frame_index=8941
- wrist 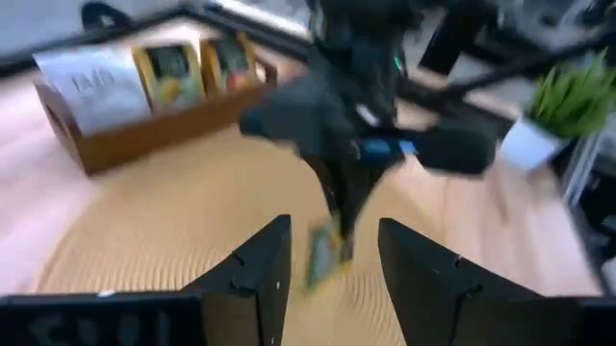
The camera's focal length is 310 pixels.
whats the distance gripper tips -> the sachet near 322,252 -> About 6.0in straight-line.
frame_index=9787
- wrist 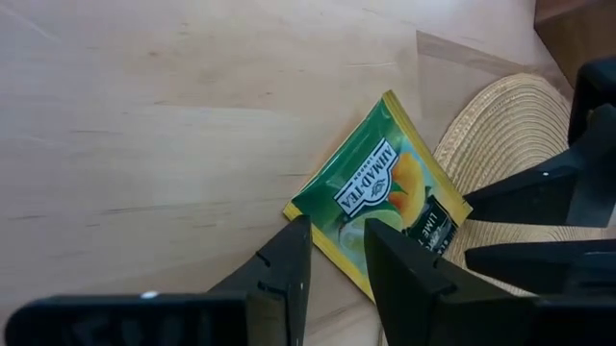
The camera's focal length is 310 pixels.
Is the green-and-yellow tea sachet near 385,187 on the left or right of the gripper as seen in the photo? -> For the green-and-yellow tea sachet near 385,187, it's right.
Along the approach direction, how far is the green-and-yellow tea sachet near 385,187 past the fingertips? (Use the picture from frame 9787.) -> Around 0.6in to go.
